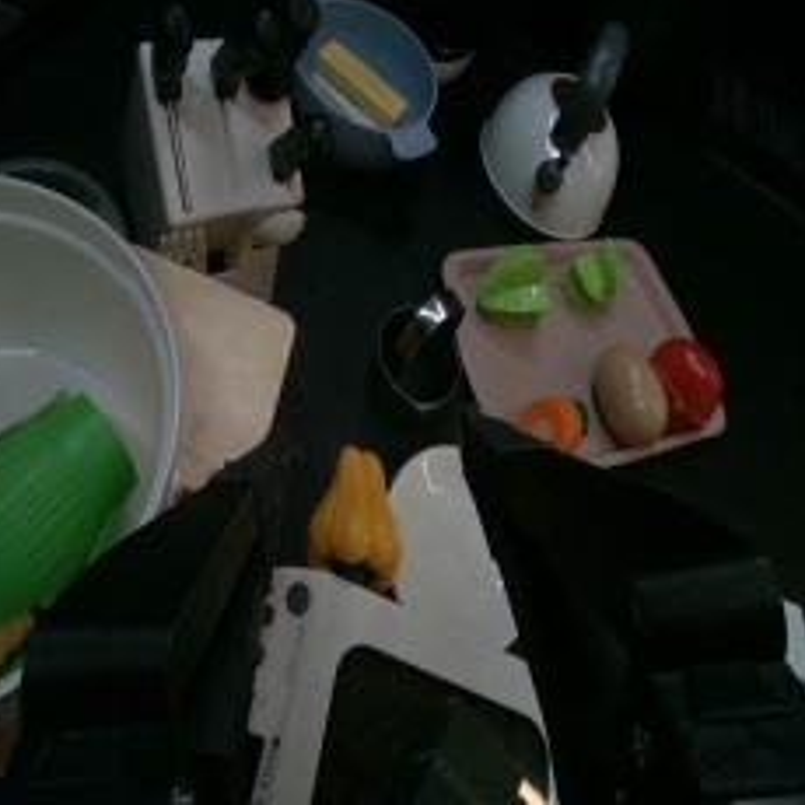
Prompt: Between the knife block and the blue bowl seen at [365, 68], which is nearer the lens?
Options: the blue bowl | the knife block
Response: the knife block

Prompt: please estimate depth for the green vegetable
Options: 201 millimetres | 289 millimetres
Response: 201 millimetres

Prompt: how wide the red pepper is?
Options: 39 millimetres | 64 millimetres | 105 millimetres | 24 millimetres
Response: 39 millimetres

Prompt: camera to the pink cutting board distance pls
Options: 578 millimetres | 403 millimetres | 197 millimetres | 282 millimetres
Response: 403 millimetres

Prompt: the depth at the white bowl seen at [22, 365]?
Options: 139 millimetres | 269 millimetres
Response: 269 millimetres

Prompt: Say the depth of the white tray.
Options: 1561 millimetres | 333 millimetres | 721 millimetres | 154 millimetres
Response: 333 millimetres

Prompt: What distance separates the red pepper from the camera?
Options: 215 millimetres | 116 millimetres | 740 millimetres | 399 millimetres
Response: 399 millimetres

